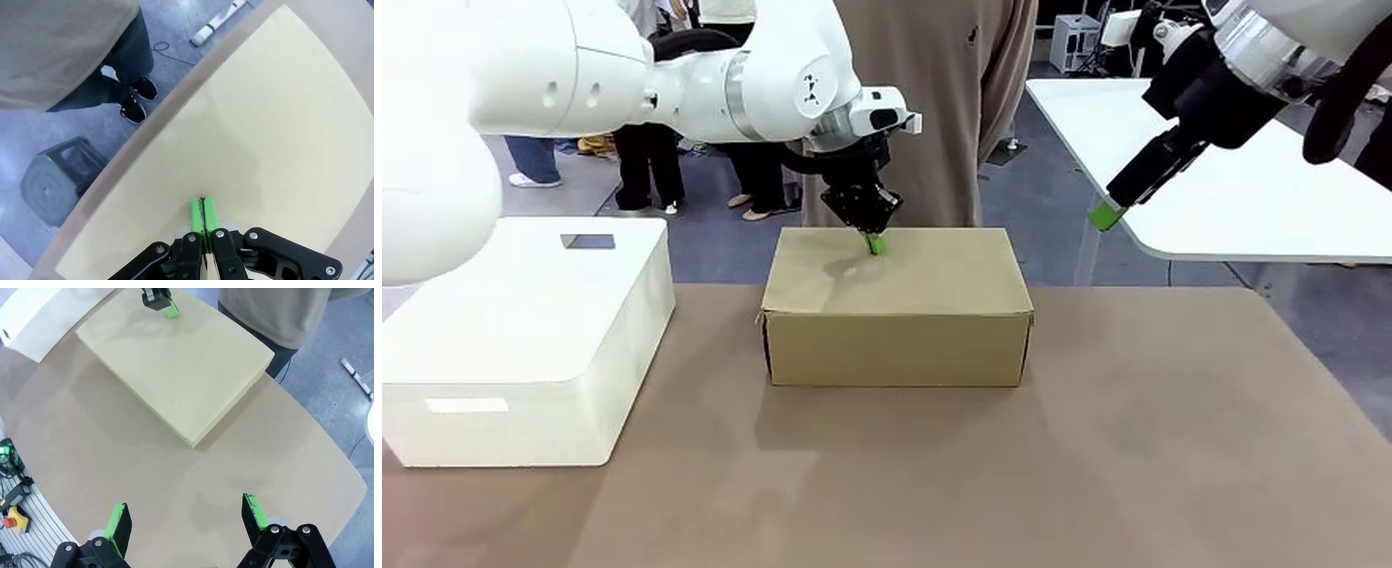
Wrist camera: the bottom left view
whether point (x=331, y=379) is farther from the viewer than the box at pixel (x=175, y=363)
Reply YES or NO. YES
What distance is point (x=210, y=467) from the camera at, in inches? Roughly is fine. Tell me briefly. From the lens, point (x=210, y=467) is about 17 inches away.
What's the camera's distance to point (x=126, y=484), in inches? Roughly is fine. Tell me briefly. The camera is separated from point (x=126, y=484) by 17 inches.
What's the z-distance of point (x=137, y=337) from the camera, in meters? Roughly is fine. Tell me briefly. The estimated depth of point (x=137, y=337) from the camera is 0.35 meters.
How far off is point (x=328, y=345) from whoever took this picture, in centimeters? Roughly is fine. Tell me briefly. From the viewpoint of this photo, point (x=328, y=345) is 135 centimeters away.
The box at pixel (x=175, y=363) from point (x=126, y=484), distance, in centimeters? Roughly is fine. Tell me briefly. From the box at pixel (x=175, y=363) to point (x=126, y=484) it is 27 centimeters.
